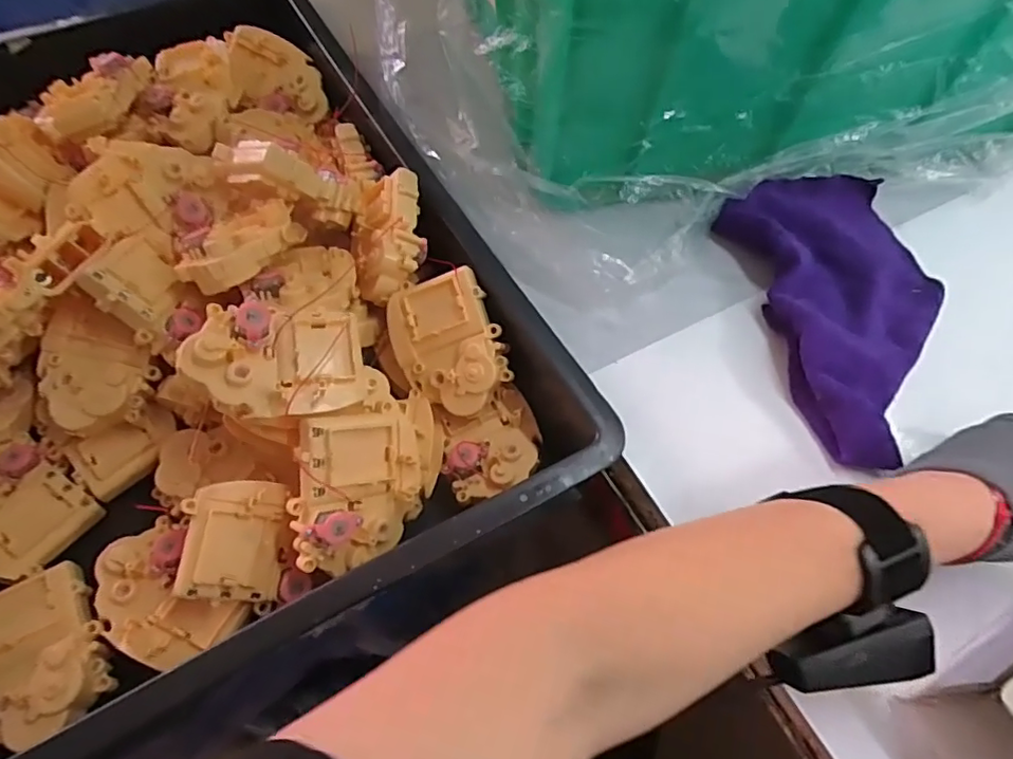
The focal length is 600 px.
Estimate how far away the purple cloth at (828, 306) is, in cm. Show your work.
Endpoints: (765, 180), (902, 465)
Real size ≈ 22.1 cm
Apparent size = sqrt((902 - 765)^2 + (465 - 180)^2) = 316 px
Depth = focal length * real size / apparent size = 600 * 22.1 / 316 = 42.0 cm
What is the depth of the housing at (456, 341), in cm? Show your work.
Endpoints: (415, 284), (477, 413)
Real size ≈ 9.9 cm
Apparent size = sqrt((477 - 415)^2 + (413 - 284)^2) = 143 px
Depth = focal length * real size / apparent size = 600 * 9.9 / 143 = 41.5 cm
